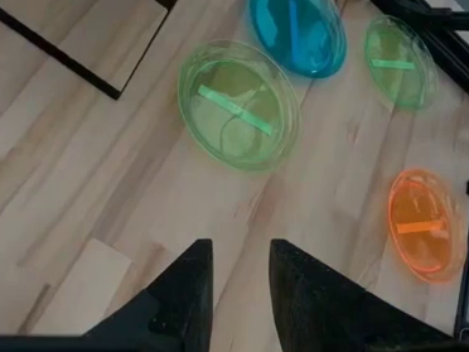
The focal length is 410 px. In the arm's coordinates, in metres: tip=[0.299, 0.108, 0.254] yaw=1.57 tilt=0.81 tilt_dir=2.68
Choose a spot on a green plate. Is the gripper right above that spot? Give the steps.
Green plate: at (237, 102)
Where the gripper would land: (87, 316)
Offset right in the picture ≈ 0.140 m
Offset up in the picture ≈ 0.235 m
Picture right, in the arm's axes = (cos(yaw), sin(yaw)) = (cos(1.57), sin(1.57)) = (0.001, 1.000)
Picture up, in the arm's axes = (-sin(yaw), cos(yaw)) = (-1.000, 0.001)
Move = offset right · picture right + offset up · picture up = 0.140 · (0.001, 1.000) + 0.235 · (-1.000, 0.001) = (-0.235, 0.140) m
Goal = tip + move = (0.299, 0.108) + (-0.235, 0.140) = (0.064, 0.248) m
Length of the move = √((-0.235)² + 0.140²) = 0.274 m
Lined up (within 0.02 m)? 0.274 ≥ 0.02, so no
